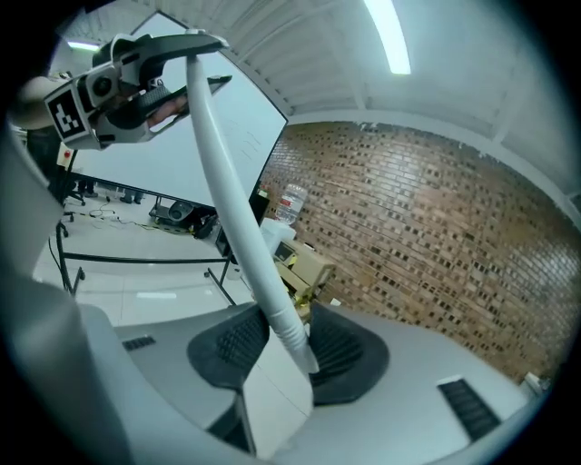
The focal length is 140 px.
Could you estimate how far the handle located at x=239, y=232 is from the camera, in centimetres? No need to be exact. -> 8 cm from the camera.
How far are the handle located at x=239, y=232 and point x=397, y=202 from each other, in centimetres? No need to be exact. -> It comes to 141 cm.
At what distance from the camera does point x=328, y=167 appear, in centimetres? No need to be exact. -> I'd estimate 153 cm.
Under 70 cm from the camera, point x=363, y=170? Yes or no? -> no
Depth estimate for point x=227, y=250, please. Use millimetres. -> Roughly 1887 mm from the viewpoint.
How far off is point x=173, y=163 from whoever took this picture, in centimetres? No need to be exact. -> About 56 cm from the camera.
